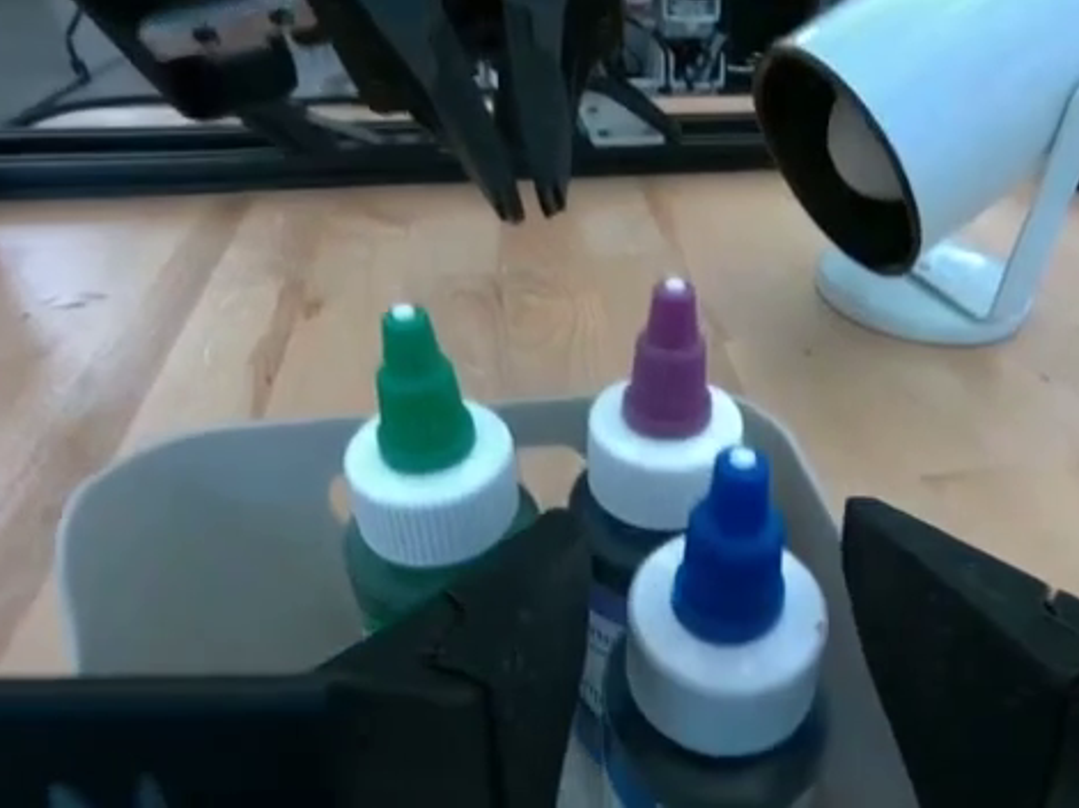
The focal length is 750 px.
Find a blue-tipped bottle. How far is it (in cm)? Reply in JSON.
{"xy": [715, 701], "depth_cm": 8.8}
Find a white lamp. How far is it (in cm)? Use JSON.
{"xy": [937, 92], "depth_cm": 26.1}
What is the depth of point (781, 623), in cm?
9.3
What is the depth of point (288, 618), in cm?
17.0
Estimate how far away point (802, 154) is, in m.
0.343
